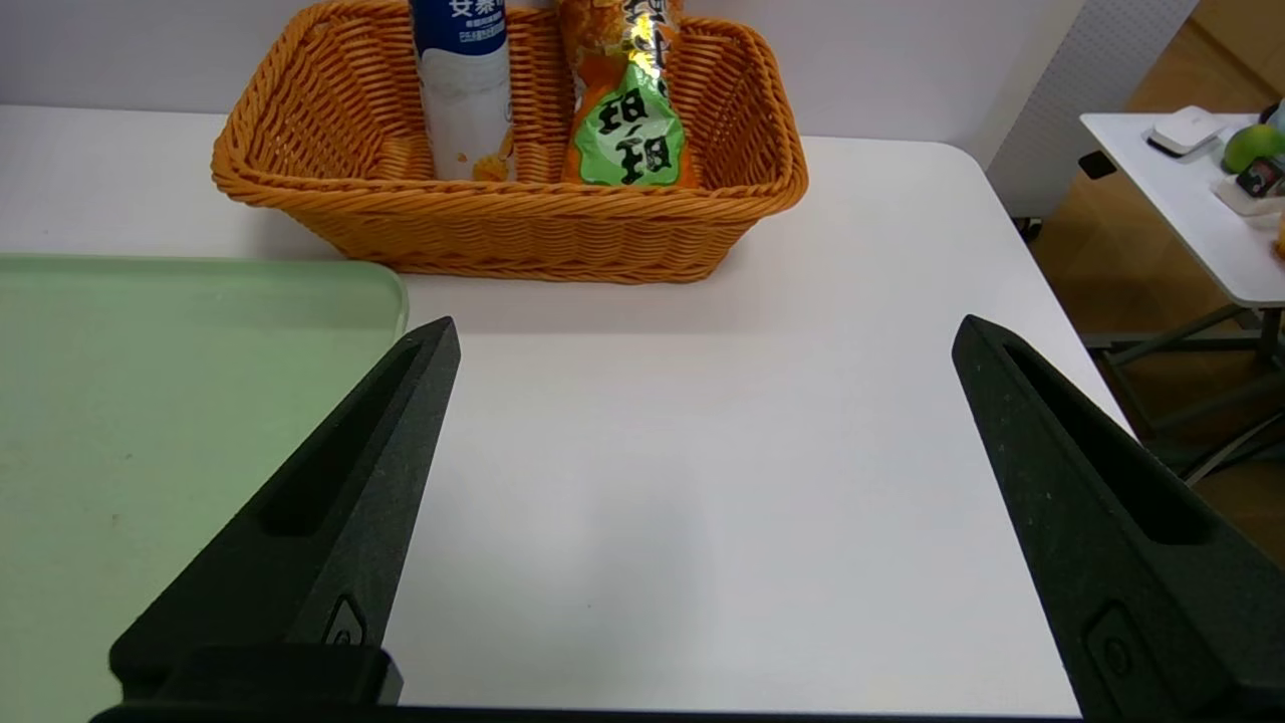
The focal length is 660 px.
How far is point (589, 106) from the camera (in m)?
0.377
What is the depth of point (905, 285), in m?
0.421
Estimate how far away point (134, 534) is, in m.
0.279
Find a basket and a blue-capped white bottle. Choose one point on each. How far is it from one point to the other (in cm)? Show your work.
Basket: at (323, 157), depth: about 38.8 cm
Blue-capped white bottle: at (462, 38), depth: about 31.8 cm
Gap in the image plane: about 10.9 cm
Depth gap = 38.8 - 31.8 = 7.0 cm
Straight-line distance = sqrt(gap in the image plane^2 + depth gap^2) = sqrt(10.9^2 + 7.0^2) = 13.0 cm
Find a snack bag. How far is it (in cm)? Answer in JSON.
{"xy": [626, 152], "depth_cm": 36.2}
